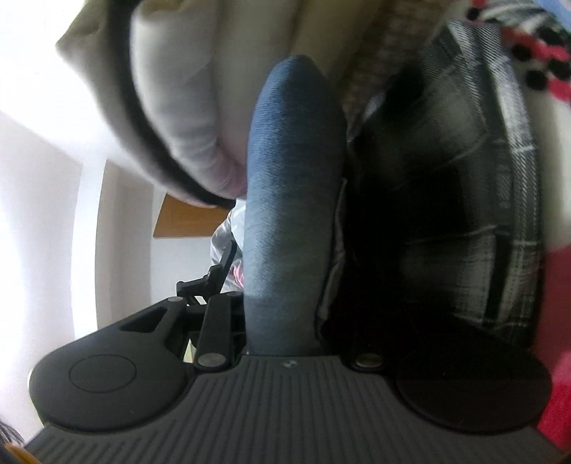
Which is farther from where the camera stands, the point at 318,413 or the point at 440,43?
the point at 440,43

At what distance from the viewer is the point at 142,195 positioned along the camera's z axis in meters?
2.87

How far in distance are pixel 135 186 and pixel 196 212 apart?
943 mm

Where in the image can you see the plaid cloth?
(464, 213)

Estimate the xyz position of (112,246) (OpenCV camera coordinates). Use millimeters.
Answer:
(-1887, 283, 2391)

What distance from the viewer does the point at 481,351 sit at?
1.95 inches

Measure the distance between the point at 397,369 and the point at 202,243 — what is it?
112.57 inches

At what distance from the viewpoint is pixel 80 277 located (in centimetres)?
191.4

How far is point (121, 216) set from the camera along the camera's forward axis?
265.5 centimetres

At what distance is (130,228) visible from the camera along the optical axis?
2.77 m

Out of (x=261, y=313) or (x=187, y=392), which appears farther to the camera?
(x=261, y=313)

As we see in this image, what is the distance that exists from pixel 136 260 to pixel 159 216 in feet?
1.99

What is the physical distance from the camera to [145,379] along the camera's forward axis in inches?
1.73

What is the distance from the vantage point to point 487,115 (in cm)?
6.2

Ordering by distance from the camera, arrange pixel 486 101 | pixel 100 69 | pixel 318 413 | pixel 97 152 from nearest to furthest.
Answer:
pixel 318 413 → pixel 486 101 → pixel 100 69 → pixel 97 152

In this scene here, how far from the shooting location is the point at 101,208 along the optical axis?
2.18 metres

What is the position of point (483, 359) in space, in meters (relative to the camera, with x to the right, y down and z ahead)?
(0.047, 0.034, 0.046)

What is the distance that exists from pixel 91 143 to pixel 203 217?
134.4 cm
